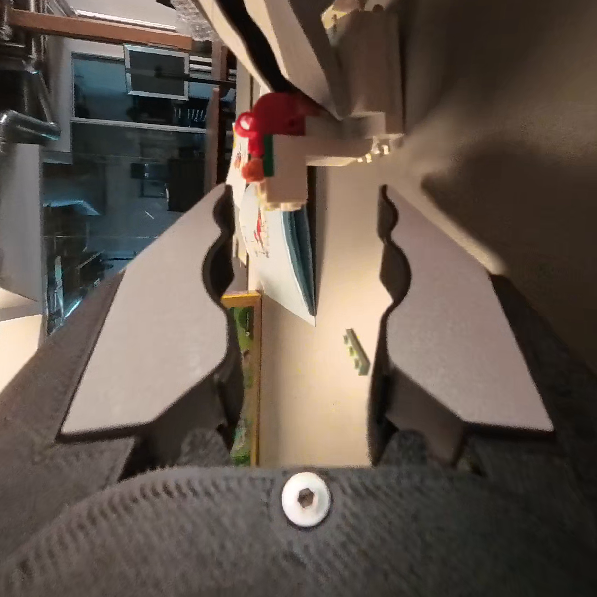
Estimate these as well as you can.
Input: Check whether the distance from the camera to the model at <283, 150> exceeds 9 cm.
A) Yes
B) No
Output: A) Yes
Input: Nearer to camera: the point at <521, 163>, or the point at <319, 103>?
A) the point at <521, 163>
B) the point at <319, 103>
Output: A) the point at <521, 163>
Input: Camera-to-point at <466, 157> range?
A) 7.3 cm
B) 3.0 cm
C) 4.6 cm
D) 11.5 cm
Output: D) 11.5 cm
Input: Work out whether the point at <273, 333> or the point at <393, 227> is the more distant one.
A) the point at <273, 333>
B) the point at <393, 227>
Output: A) the point at <273, 333>
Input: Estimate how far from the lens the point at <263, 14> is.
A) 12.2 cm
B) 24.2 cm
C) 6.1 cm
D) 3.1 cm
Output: A) 12.2 cm
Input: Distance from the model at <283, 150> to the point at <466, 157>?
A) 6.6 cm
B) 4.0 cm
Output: A) 6.6 cm
